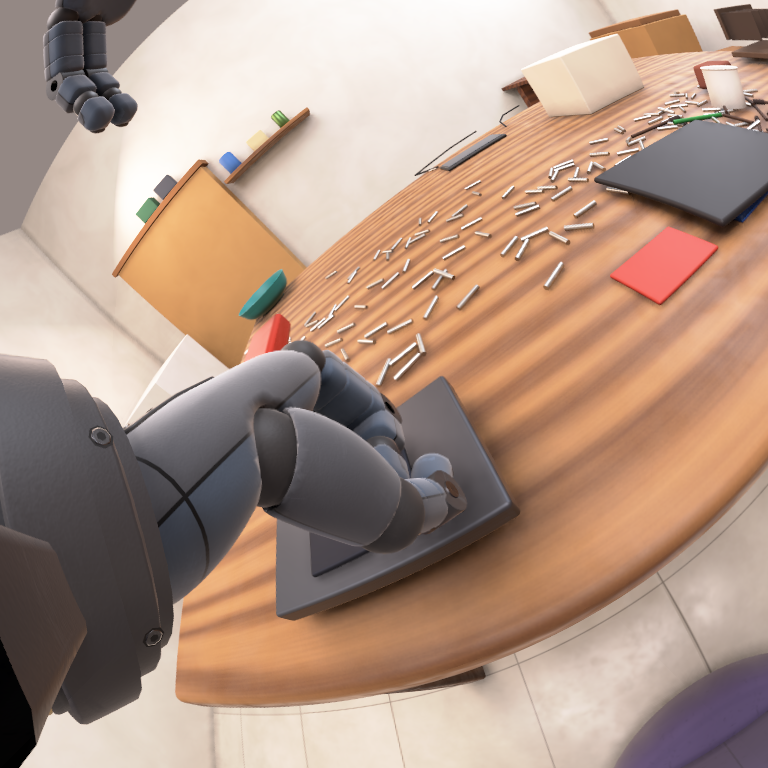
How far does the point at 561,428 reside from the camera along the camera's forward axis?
19.9cm

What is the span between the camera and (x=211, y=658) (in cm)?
24.7

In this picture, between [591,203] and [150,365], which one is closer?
[591,203]

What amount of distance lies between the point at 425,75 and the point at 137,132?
1803mm

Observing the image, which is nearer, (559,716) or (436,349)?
(436,349)

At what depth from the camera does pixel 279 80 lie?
1.397 meters

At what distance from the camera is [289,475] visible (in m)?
0.070

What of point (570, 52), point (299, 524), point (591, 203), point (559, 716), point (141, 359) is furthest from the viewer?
point (141, 359)

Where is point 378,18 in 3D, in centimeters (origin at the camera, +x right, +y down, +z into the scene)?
(-3.3, -216.9, 123.4)

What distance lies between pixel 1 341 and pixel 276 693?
224.7 centimetres

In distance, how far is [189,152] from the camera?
5.007ft

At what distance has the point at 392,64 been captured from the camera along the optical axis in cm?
143.9

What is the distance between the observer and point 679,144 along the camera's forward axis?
0.786 feet

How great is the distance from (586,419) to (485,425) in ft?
0.244

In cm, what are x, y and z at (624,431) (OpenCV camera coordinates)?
(14.0, 2.8, 16.8)

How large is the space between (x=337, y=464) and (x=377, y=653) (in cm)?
18.3

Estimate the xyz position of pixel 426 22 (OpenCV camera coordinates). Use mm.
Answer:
(259, -2201, 1273)

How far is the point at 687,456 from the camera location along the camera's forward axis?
0.132 meters

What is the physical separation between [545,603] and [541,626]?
1.3 cm

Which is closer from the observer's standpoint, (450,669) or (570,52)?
(450,669)

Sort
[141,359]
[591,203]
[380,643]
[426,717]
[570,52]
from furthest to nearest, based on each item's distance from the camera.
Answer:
[141,359]
[426,717]
[570,52]
[591,203]
[380,643]

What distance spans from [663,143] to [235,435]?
536 millimetres

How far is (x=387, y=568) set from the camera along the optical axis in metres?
0.175
